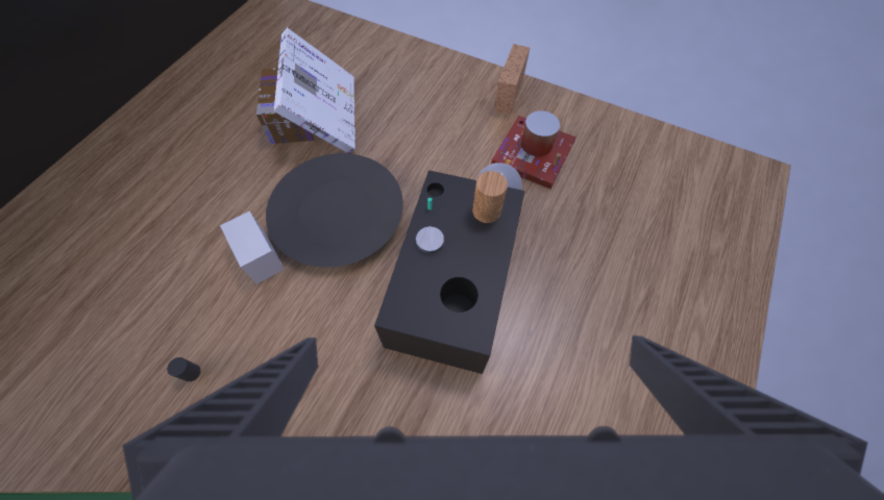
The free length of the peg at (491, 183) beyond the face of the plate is 5 cm.
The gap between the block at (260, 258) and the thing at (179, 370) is 10 cm.
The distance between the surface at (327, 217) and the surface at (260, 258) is 10 cm.
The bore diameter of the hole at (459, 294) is 4 cm.
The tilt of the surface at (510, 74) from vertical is 90°.
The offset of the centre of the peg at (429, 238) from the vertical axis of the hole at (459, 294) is 6 cm.
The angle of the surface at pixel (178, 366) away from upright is 89°.
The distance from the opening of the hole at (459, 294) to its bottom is 5 cm.
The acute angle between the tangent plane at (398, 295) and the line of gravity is 90°.
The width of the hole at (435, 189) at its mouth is 2 cm.
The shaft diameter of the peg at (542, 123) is 4 cm.
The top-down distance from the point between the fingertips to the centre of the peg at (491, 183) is 22 cm.
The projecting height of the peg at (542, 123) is 4 cm.
